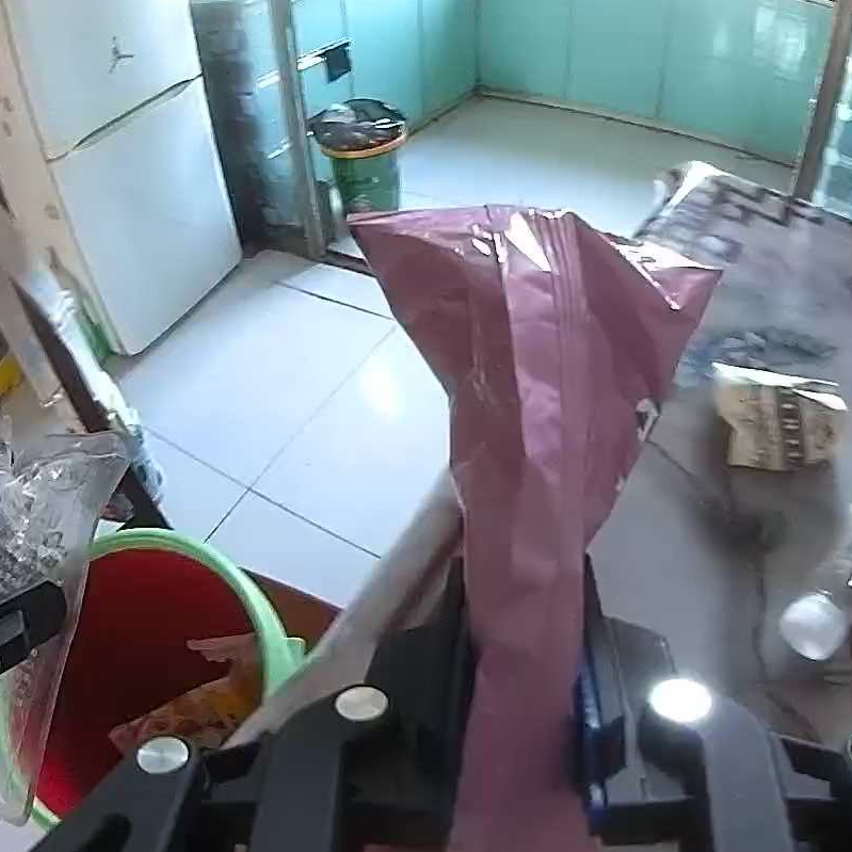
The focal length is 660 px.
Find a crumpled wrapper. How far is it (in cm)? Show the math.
Position in the image: (776, 421)
Opposite edges: (763, 470), (781, 373)
Apparent size = √((781 - 763)² + (470 - 373)²) = 99 px
Actual size ≈ 6.1 cm
Depth = focal length · actual size / apparent size = 660 · 6.1 / 99 = 40.7 cm
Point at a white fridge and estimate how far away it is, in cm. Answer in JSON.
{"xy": [99, 61], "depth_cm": 107.8}
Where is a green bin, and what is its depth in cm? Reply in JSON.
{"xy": [359, 154], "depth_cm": 177.3}
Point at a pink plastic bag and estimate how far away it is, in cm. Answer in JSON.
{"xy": [526, 426], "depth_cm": 9.6}
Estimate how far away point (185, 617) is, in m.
0.472
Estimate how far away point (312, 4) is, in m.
1.635
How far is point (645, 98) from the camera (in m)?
2.455
